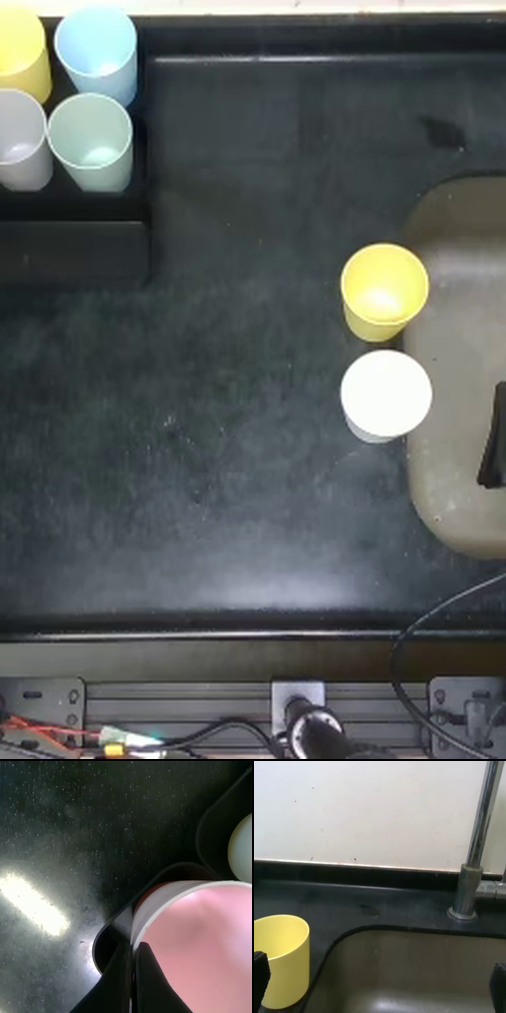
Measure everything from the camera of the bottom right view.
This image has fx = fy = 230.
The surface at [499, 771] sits 35 cm from the camera.
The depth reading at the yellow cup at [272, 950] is 28 cm.
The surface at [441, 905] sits 48 cm from the camera.
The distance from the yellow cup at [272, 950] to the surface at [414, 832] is 35 cm.
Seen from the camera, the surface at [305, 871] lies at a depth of 53 cm.
